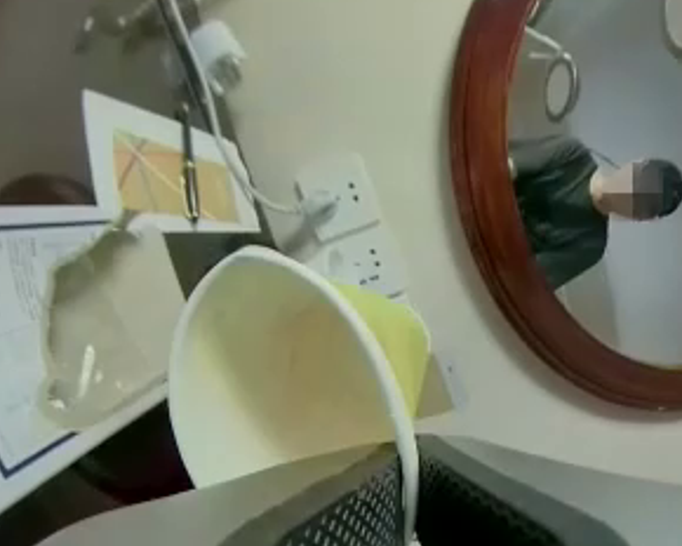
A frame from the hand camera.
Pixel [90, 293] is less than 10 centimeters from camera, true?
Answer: No
